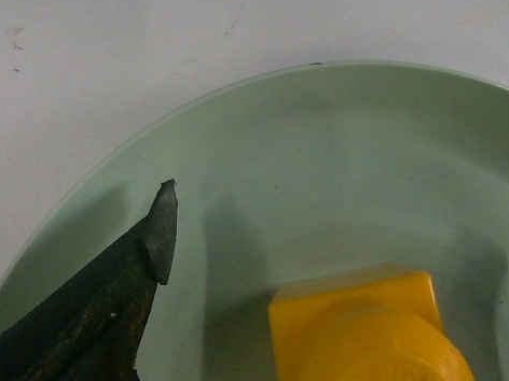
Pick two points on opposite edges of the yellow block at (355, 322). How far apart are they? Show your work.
Physical span ≈ 3.7 cm
Edges: (270, 322), (442, 322)
Span in the image = 442 - 270 = 172 px
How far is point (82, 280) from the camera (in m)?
0.073
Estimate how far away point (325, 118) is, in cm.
11.8
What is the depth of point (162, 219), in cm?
9.2
